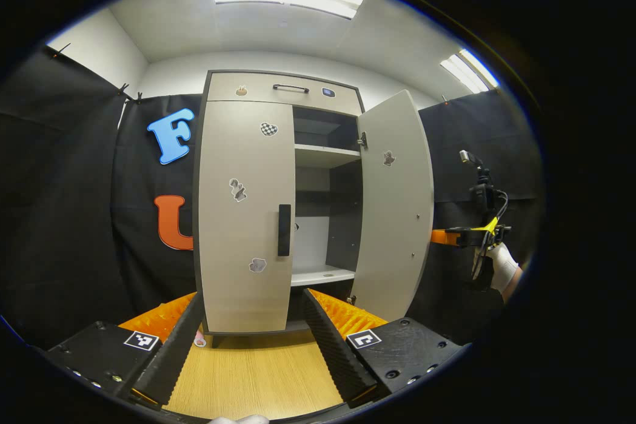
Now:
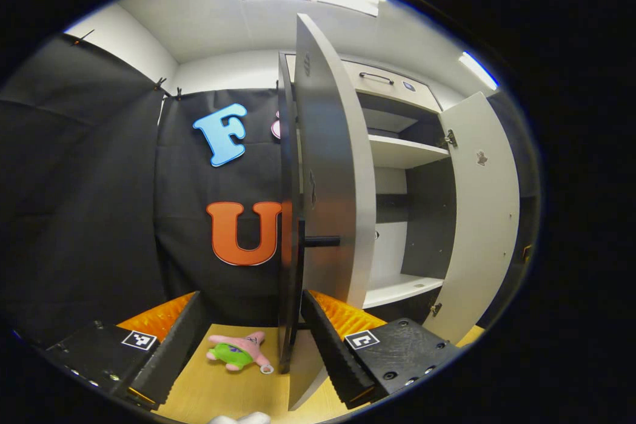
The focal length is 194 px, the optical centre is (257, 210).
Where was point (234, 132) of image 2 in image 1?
[181, 134]
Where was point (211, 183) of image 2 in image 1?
[159, 179]
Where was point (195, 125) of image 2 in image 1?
[149, 127]
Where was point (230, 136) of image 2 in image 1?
[177, 138]
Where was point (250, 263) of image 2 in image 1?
[189, 248]
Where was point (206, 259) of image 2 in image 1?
[154, 244]
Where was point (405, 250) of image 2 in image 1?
[328, 243]
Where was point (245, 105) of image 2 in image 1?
[193, 110]
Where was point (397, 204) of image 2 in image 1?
[319, 200]
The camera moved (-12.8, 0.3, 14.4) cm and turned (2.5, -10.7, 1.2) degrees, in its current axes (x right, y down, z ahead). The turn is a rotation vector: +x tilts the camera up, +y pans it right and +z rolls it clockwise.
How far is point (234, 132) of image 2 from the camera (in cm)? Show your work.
Same point in image 1: (181, 134)
Lens distortion: too large to triangulate
Estimated depth ≈ 82.3 cm
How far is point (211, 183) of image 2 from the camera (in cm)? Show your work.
Same point in image 1: (159, 179)
Lens distortion: too large to triangulate
Estimated depth ≈ 80.0 cm
